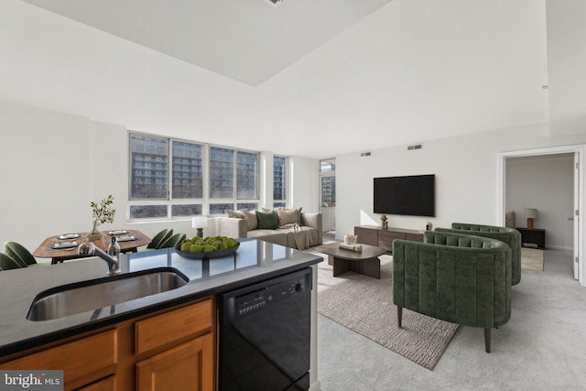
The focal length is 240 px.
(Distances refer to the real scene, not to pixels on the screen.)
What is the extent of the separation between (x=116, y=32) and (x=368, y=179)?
5.69 meters

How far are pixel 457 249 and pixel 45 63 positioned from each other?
400 cm

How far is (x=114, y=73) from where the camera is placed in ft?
7.92

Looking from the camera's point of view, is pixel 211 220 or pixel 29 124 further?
pixel 211 220

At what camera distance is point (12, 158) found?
334cm

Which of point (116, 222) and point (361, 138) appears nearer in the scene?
point (116, 222)

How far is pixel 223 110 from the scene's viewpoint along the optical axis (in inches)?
135

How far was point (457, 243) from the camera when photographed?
2.49 m

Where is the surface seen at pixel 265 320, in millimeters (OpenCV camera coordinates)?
(-138, 618, 1187)

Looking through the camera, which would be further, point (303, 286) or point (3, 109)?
point (3, 109)

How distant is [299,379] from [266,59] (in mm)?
2025

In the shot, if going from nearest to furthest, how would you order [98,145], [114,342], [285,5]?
[114,342], [285,5], [98,145]

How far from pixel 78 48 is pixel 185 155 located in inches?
132

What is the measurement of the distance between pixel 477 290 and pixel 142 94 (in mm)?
3954

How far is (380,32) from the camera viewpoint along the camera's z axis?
180 centimetres

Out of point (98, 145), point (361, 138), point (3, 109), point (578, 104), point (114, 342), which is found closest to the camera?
point (114, 342)

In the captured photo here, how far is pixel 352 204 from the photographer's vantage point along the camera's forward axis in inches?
257

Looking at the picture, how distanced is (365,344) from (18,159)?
196 inches

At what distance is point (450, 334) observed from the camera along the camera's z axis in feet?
7.13

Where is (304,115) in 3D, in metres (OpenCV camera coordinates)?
(0.17, -1.20, 3.63)

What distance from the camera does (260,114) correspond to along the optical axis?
3623 millimetres

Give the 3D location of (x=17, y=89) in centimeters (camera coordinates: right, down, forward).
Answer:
(-323, -125, 283)

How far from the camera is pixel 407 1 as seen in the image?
5.01 ft
